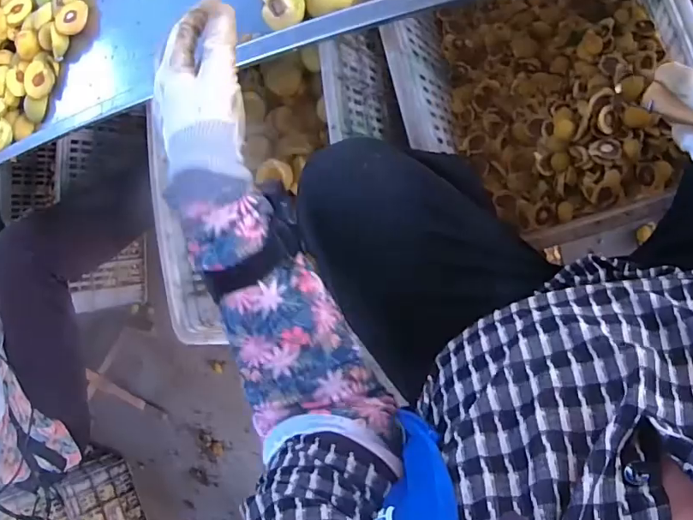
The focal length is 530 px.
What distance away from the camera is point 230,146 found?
337 mm

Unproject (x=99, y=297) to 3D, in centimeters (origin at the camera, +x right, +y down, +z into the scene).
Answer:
(-58.6, 11.1, 114.7)

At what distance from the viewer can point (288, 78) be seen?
0.84m

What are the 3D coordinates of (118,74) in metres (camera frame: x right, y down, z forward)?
(-0.332, -0.235, 0.662)

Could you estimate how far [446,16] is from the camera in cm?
78.2

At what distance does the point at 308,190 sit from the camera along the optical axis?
47.0cm

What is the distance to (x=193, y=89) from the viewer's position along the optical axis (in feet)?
1.09

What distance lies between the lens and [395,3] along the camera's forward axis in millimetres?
422

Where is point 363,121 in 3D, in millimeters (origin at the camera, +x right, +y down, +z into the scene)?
(21, -193, 722)

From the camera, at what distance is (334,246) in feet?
1.55

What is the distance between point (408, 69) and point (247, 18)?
0.20m

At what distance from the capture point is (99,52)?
2.256ft

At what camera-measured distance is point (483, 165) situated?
0.68 m
